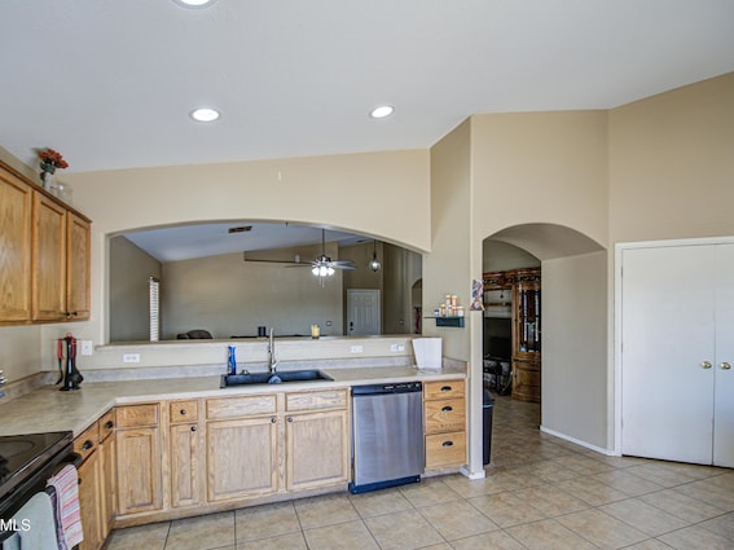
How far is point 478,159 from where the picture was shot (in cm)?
360

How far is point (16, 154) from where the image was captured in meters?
2.65

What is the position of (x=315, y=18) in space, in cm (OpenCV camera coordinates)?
(-23, -115, 191)

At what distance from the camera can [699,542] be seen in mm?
2611

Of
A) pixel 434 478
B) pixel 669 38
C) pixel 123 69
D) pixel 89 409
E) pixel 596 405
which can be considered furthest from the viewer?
pixel 596 405

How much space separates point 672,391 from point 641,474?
807 mm

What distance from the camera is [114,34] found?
1.72 m

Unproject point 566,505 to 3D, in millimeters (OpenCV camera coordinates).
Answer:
(1403, 1628, 3051)

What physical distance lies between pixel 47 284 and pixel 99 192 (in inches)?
43.8

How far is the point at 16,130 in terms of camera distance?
2.37 m

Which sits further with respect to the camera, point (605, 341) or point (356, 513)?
point (605, 341)

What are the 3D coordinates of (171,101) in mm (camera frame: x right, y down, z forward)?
(-1104, -977, 2366)

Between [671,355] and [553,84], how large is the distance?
2.60 m

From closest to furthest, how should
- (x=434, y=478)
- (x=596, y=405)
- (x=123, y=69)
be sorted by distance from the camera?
1. (x=123, y=69)
2. (x=434, y=478)
3. (x=596, y=405)

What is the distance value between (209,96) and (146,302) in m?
5.28

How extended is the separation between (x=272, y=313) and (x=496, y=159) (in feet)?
21.2

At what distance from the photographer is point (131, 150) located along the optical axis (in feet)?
9.75

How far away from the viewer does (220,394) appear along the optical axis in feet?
9.28

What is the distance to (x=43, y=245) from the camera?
7.83ft

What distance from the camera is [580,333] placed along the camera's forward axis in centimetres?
435

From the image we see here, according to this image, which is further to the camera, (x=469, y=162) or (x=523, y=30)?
(x=469, y=162)

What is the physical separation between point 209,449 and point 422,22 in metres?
2.82

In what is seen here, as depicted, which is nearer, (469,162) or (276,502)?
(276,502)
